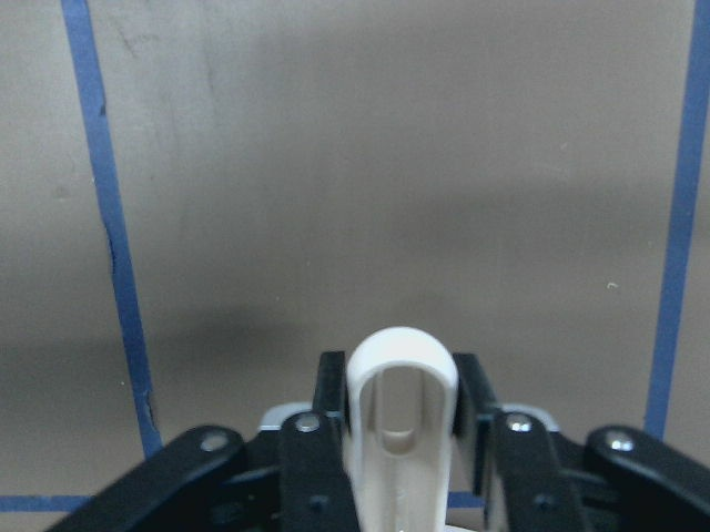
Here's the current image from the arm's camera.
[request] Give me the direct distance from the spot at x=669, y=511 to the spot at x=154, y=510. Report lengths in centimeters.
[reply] 8.9 centimeters
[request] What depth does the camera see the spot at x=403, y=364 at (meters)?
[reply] 0.138 meters
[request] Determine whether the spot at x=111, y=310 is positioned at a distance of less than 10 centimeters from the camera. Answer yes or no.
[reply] no
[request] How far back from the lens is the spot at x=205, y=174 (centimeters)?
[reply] 21.0 centimeters
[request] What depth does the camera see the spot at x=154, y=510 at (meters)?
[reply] 0.083 meters
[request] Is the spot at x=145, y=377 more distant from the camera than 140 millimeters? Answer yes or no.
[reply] yes
